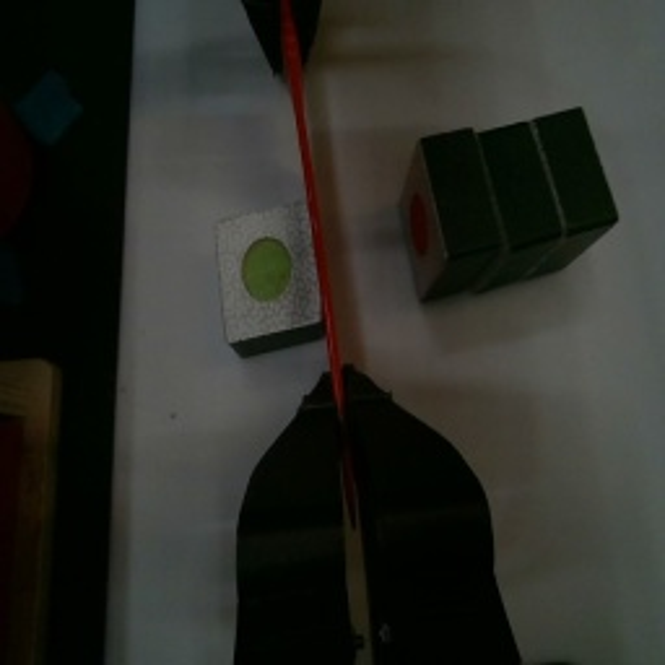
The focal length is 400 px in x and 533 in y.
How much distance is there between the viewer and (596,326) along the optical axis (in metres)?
0.153

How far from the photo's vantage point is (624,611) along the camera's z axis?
0.456 ft

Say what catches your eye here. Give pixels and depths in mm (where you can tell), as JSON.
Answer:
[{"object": "red knife", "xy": [320, 240]}, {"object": "white cutting board", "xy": [533, 481], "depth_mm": 145}, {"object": "three-block sushi roll", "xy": [515, 203]}]

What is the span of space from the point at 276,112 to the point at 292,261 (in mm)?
61

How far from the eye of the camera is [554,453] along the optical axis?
0.481 feet

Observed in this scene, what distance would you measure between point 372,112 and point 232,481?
12.3 centimetres

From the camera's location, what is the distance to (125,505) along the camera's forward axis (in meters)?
0.143

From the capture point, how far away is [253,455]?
14.5cm

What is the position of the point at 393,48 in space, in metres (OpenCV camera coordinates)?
(0.026, -0.094, 0.171)

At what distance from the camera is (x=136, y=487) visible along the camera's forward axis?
14.3cm

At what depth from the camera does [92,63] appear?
0.168m

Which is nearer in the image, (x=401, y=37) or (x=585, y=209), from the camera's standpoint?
(x=585, y=209)

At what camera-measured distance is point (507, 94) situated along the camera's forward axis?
16.7 cm

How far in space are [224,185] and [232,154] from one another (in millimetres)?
11

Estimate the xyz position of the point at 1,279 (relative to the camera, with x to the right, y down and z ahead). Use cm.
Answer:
(-12.8, -1.7, 15.3)

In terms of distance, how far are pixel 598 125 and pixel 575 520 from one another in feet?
0.395
